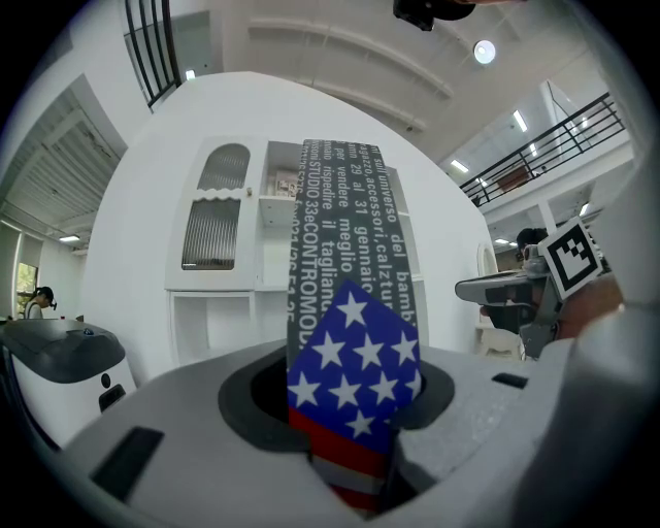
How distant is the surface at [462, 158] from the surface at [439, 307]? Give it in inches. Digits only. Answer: 208.1
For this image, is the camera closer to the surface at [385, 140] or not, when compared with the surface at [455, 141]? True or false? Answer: True.
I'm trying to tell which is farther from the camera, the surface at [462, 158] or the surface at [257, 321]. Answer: surface at [462, 158]
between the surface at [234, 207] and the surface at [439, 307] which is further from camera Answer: surface at [439, 307]
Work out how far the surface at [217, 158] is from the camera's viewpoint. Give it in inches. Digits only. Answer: 18.2
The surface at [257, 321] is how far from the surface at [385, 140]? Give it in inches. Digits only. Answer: 68.6
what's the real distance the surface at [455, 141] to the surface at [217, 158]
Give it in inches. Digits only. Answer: 222.4
